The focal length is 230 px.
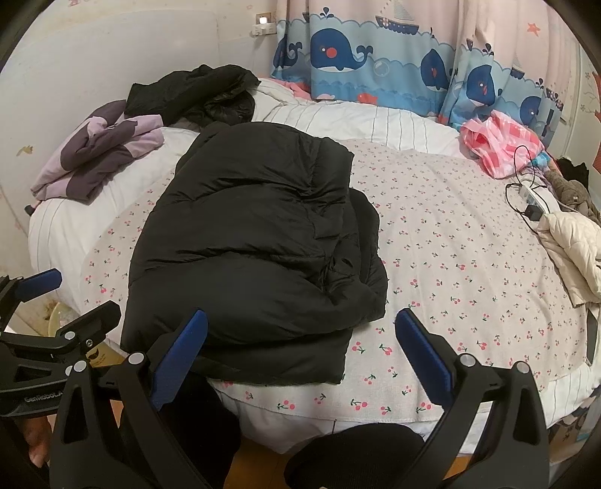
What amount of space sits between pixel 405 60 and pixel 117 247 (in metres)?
1.219

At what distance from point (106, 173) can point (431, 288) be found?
548mm

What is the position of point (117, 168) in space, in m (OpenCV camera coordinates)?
(-0.333, -0.139, 0.318)

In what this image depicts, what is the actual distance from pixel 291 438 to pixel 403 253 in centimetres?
26.1

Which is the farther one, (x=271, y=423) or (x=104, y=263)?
(x=104, y=263)

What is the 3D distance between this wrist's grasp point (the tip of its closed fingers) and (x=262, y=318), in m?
0.025

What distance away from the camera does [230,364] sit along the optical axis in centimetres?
15.3

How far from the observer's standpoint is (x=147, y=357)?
6.3 centimetres

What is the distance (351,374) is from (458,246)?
259 millimetres

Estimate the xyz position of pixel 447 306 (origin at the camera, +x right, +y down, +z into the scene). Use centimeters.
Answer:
(18.5, 7.7, 22.2)

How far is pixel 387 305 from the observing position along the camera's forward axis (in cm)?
23.0

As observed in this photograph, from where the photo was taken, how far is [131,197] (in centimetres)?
32.3

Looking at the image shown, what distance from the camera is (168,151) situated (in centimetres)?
41.9

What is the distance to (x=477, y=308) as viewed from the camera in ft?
0.693

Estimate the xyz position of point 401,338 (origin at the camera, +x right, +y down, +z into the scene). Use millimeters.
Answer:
(52, 46, 95)

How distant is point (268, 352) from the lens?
0.502ft

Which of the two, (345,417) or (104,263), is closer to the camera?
(345,417)

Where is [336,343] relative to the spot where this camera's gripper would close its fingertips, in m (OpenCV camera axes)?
(0.033, 0.045, 0.038)

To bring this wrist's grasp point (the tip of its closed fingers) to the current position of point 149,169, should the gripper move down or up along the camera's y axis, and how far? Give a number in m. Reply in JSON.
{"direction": "up", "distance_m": 0.180}

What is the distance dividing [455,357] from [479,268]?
11.30 inches

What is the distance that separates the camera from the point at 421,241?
0.303 metres

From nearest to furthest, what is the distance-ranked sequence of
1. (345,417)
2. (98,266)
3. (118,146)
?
1. (345,417)
2. (98,266)
3. (118,146)

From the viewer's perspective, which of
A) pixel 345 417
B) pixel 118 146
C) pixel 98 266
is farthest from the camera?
pixel 118 146

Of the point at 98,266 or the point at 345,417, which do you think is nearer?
the point at 345,417

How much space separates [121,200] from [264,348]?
13.91 inches

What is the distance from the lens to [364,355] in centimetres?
18.5

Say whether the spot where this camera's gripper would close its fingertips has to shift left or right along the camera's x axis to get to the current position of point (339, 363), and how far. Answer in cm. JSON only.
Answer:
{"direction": "right", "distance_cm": 3.6}
